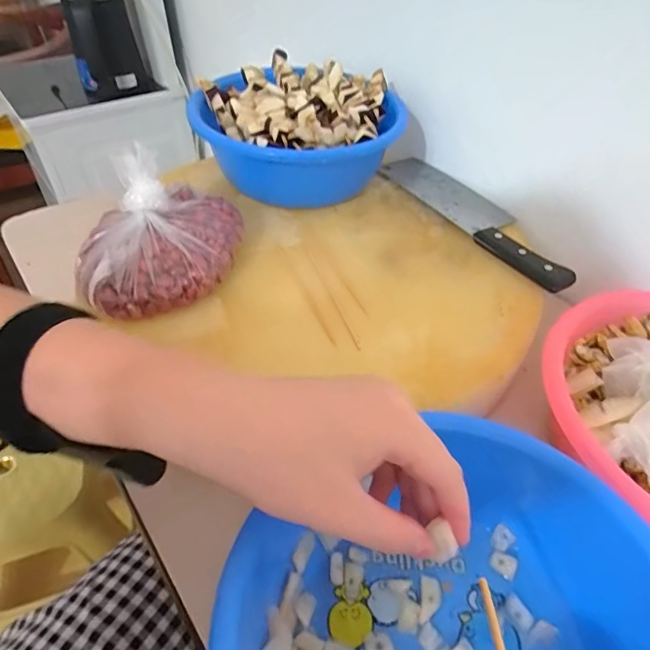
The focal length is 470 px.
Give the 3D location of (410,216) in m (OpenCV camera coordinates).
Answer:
(0.091, -0.116, 0.499)

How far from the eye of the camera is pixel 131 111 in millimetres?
960

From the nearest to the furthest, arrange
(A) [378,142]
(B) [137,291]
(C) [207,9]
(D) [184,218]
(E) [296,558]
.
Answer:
(E) [296,558]
(B) [137,291]
(D) [184,218]
(A) [378,142]
(C) [207,9]

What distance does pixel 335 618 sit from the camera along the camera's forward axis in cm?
27.5

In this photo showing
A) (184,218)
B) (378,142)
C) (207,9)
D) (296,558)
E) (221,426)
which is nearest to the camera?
(221,426)

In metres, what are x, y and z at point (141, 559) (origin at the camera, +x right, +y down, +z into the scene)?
(-0.176, 0.225, 0.453)

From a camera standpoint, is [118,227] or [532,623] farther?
[118,227]

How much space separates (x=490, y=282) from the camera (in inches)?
16.44

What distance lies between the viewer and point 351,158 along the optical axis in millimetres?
442

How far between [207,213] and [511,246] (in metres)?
0.279

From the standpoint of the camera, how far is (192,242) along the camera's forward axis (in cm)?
38.6

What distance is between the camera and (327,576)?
0.944ft

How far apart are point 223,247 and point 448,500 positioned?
27.6 centimetres

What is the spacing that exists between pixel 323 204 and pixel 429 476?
35.2 centimetres

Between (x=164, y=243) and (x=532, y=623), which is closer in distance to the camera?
(x=532, y=623)

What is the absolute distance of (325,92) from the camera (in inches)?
19.41

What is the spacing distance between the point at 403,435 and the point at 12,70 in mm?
1443

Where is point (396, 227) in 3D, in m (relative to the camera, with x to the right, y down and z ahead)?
(0.074, -0.100, 0.484)

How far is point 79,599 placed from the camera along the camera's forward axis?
0.424 meters

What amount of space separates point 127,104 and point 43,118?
0.512 feet

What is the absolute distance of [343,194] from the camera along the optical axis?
1.640ft

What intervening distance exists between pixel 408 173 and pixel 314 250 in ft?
0.626

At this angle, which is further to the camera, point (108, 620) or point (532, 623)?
point (108, 620)
